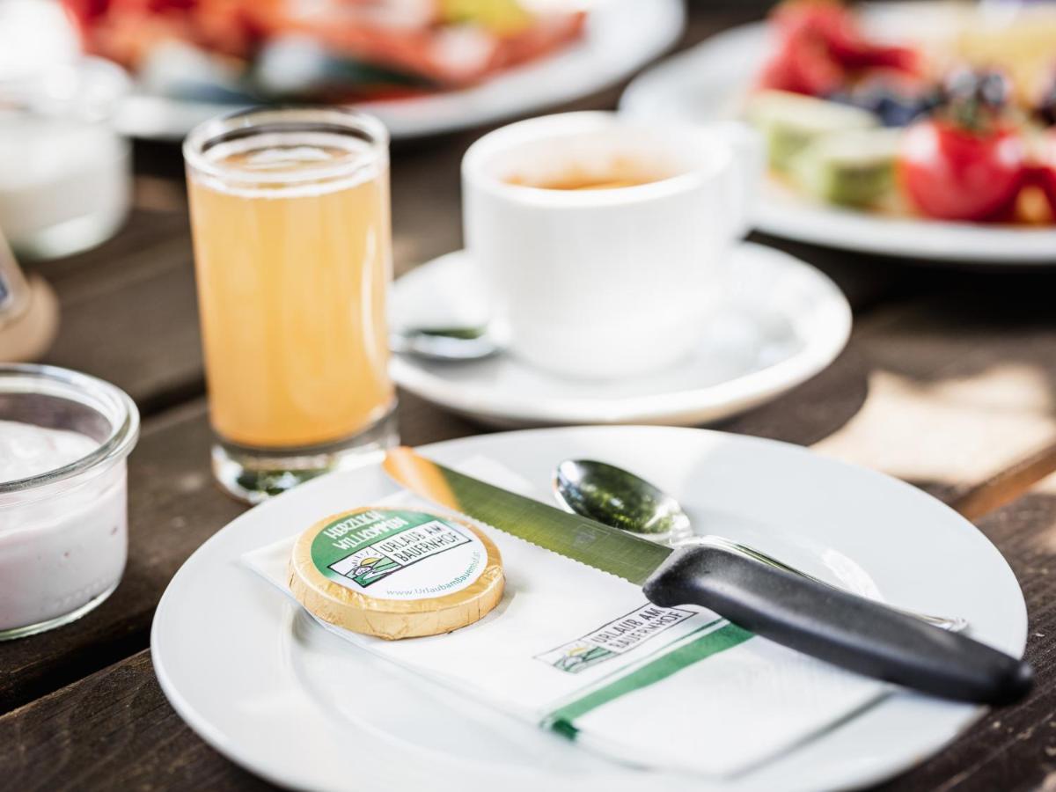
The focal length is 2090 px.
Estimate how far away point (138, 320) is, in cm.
87.2
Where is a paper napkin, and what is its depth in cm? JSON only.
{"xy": [618, 664], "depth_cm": 55.6}
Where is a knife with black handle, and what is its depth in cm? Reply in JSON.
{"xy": [738, 590], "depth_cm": 55.4}
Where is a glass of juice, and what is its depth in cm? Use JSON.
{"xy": [291, 291], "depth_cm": 69.4}
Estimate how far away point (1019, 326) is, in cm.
81.9
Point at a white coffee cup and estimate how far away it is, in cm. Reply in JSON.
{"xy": [603, 238], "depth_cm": 74.2}
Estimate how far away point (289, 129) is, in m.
0.72
